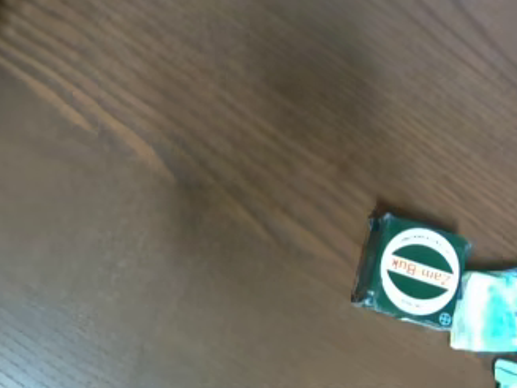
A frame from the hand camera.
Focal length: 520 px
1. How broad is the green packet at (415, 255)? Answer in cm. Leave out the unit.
6.4
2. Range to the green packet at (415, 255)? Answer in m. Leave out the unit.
0.330
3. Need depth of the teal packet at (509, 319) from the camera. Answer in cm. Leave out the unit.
33.2
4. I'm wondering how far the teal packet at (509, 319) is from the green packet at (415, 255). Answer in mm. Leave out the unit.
75
